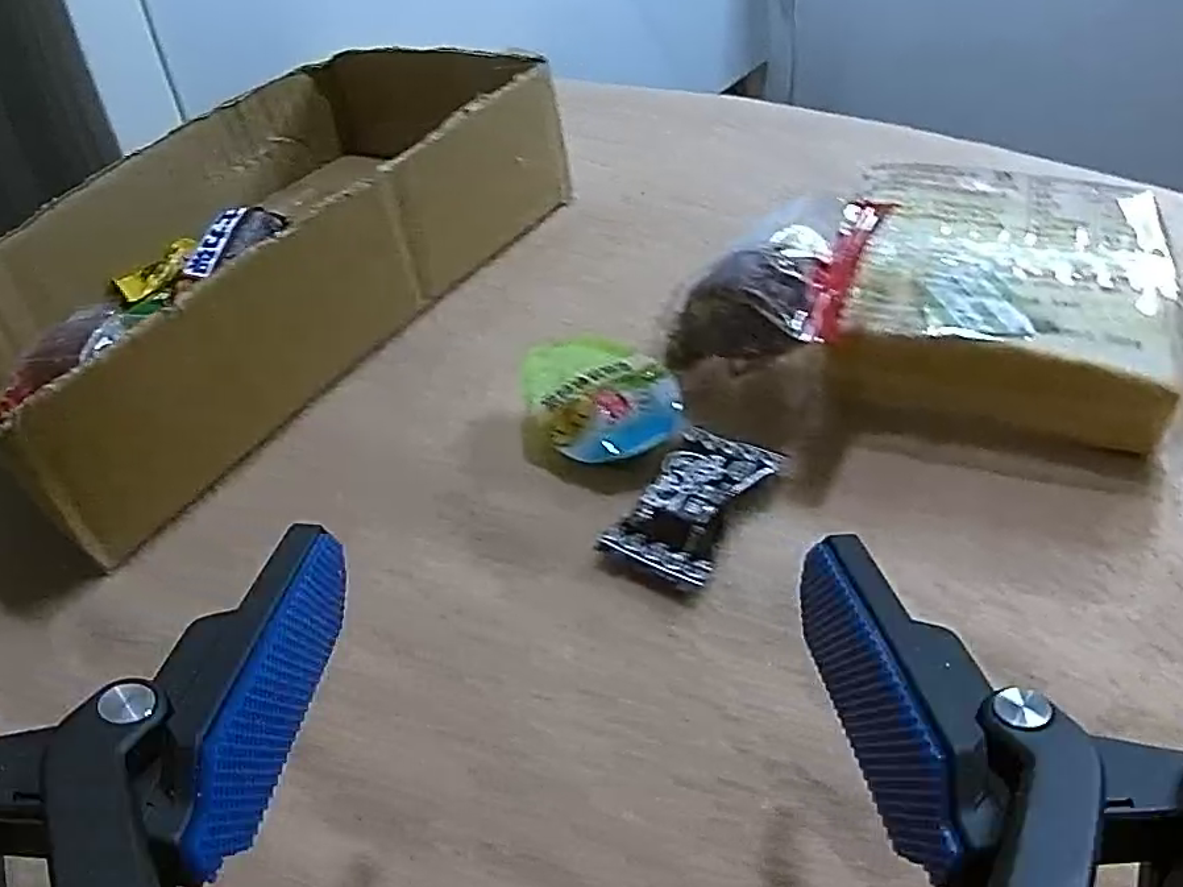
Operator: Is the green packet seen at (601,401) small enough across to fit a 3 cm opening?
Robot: No.
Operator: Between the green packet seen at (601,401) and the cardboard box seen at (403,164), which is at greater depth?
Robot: That's the cardboard box.
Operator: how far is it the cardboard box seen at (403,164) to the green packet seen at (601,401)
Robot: About 0.110 m, straight-line.
